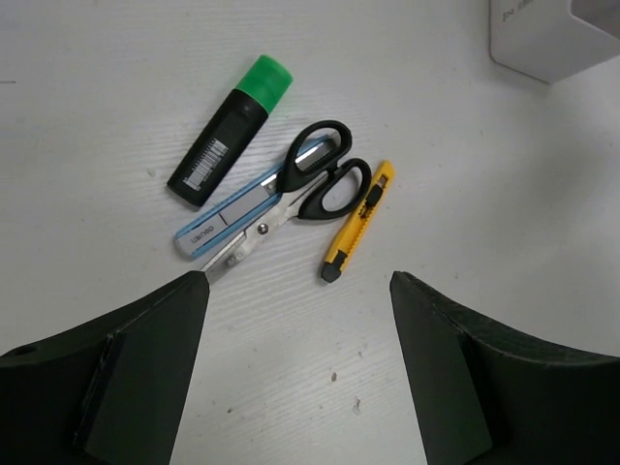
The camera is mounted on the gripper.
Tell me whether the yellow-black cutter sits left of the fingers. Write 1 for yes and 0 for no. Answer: 0
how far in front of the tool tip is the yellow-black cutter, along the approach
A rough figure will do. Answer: 0.09 metres
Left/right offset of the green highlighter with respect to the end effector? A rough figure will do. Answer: left: 0.04 metres
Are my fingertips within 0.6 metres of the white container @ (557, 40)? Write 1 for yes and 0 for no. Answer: 1
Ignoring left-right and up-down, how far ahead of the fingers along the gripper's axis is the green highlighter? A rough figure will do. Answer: 0.11 metres
